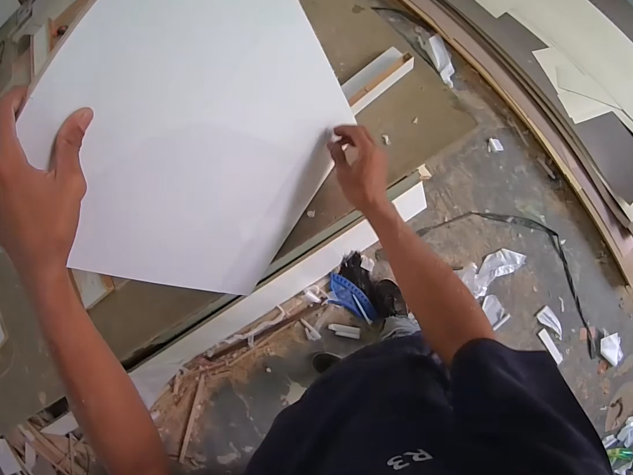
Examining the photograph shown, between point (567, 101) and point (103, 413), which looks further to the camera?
point (567, 101)

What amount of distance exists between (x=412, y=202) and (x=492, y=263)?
402 mm

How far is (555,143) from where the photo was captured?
3.968 ft

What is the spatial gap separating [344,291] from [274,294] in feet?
0.88

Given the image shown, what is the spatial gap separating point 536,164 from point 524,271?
1.510 ft

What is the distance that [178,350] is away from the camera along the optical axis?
1360mm

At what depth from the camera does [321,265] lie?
1.36m

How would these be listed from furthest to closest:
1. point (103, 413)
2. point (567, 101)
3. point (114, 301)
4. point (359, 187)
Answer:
point (567, 101) > point (114, 301) > point (359, 187) > point (103, 413)

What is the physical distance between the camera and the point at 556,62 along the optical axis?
3.973ft

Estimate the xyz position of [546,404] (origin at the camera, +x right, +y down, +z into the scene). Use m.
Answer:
(0.195, 0.144, 0.233)

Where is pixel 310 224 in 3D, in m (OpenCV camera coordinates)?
(-0.012, -0.024, 0.647)

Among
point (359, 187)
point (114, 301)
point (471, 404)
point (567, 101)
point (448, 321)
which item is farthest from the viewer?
point (567, 101)

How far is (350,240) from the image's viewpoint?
1348 millimetres

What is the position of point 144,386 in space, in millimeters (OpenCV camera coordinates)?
(-766, 672, 1362)

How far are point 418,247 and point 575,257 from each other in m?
1.19

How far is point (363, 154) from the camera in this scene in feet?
1.65

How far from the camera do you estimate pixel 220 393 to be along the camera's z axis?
4.624 feet

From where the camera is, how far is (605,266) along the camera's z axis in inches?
45.41

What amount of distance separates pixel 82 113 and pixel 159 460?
1.077ft

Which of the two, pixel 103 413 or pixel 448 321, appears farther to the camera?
pixel 448 321

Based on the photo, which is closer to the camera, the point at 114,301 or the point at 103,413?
the point at 103,413

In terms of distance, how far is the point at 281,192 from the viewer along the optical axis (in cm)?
53.1

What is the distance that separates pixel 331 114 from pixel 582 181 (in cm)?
125.1
